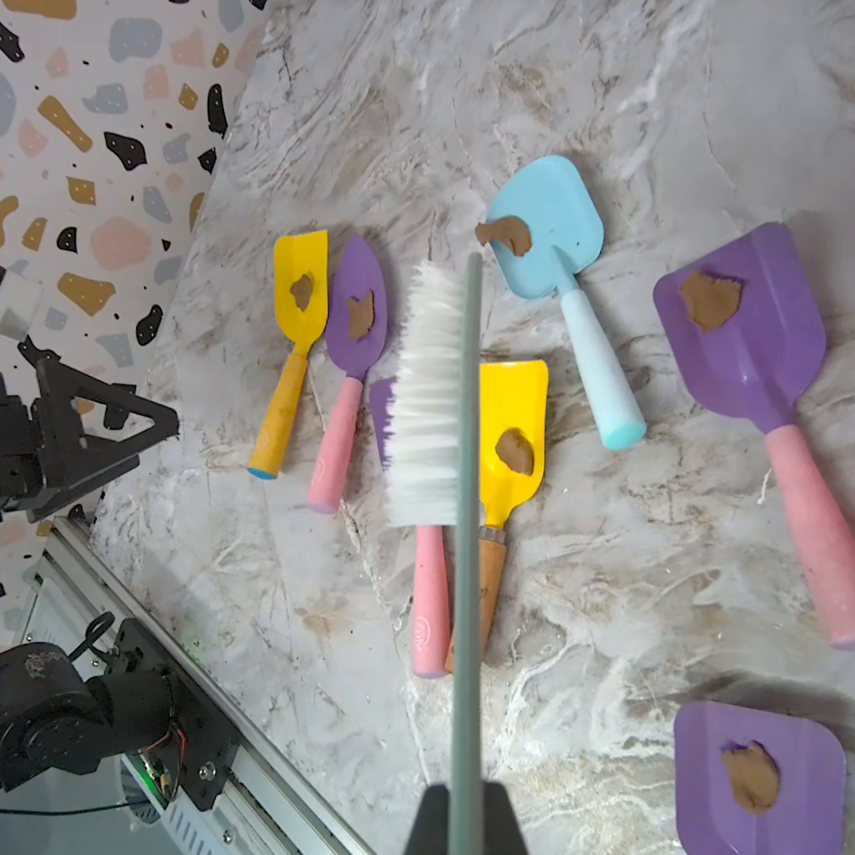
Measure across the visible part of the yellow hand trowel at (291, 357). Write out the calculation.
Actual size ≈ 19.5 cm
Edge pixels: (278, 473), (306, 234)
Size in pixels = sqrt((306 - 278)^2 + (473 - 234)^2) = 241 px
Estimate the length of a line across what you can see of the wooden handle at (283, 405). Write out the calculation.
Actual size ≈ 11.0 cm
Edge pixels: (260, 478), (301, 350)
Size in pixels = sqrt((301 - 260)^2 + (478 - 350)^2) = 134 px
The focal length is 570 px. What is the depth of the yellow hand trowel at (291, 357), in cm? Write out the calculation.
Depth = focal length * actual size / size in pixels = 570 * 19.5 / 241 = 46.1 cm
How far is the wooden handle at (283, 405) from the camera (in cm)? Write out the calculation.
Depth = focal length * actual size / size in pixels = 570 * 11.0 / 134 = 46.8 cm
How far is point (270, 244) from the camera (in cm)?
54.7
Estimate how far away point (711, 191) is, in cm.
33.5
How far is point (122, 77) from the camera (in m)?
0.59
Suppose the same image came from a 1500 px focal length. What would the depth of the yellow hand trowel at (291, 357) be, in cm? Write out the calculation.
Depth = focal length * actual size / size in pixels = 1500 * 19.5 / 241 = 121.4 cm
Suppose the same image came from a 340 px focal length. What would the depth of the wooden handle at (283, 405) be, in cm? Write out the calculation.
Depth = focal length * actual size / size in pixels = 340 * 11.0 / 134 = 27.9 cm
